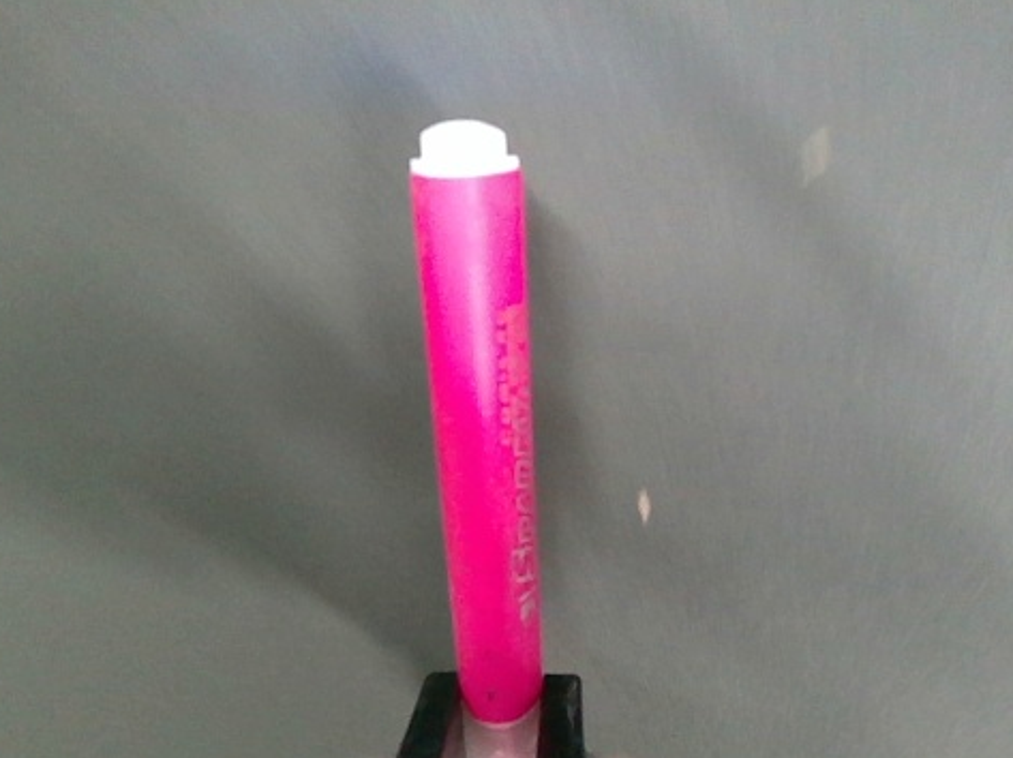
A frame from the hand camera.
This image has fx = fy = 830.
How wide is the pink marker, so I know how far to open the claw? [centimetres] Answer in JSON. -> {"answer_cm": 1.4}
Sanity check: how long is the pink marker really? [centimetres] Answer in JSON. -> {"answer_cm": 9.6}
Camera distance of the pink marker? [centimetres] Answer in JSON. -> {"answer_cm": 10.6}
